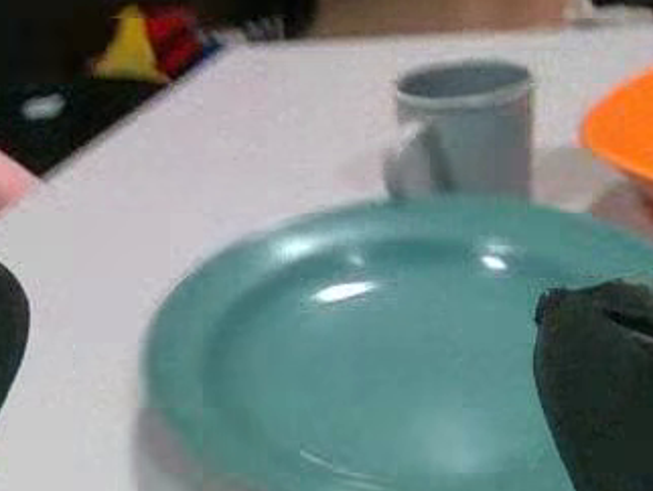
- i need the depth for the spot at (343, 366)
Give it in millimeters.
- It's roughly 356 mm from the lens.
- the depth at the plate located at (426, 356) (millimeters)?
- Estimated at 356 mm.
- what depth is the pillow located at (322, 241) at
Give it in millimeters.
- The camera can't see the pillow from here.
